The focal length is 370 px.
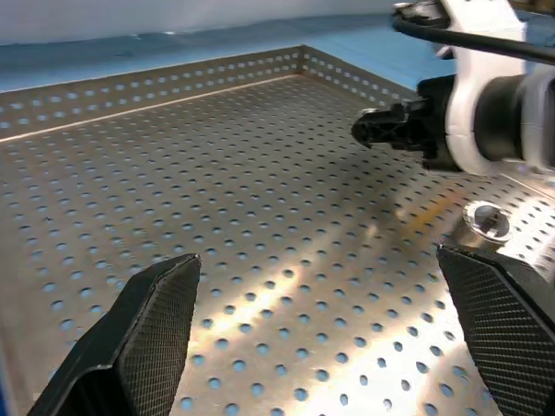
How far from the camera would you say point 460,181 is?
0.34m

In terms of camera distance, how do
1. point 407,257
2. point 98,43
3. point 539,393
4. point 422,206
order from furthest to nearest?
point 98,43 → point 422,206 → point 407,257 → point 539,393

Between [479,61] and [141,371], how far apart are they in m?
0.22

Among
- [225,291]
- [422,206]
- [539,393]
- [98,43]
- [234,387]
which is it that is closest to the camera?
[539,393]

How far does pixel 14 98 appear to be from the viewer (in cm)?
30.4

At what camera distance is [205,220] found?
10.48 inches

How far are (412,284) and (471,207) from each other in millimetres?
77

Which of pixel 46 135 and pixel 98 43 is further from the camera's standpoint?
pixel 98 43

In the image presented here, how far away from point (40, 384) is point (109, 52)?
43.3 cm

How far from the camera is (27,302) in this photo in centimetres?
19.7

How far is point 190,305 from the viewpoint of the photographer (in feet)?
0.32

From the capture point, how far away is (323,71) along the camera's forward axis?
1.525ft

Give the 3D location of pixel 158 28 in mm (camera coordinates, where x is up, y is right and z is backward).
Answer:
(268, -177, -546)

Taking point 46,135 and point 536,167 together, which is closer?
point 536,167

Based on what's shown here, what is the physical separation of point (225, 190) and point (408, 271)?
149mm

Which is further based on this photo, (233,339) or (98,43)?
(98,43)

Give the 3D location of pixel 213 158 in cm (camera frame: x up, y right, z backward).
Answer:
(4.3, -5.6, -32.4)

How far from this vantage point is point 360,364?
0.19 metres

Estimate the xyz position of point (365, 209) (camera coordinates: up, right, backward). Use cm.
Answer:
(-0.1, 7.1, -29.2)

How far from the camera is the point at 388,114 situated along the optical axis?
27.5cm

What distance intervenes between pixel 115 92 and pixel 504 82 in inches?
12.82

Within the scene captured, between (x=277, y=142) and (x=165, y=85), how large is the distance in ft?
0.45

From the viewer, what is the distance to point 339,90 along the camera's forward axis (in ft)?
1.50
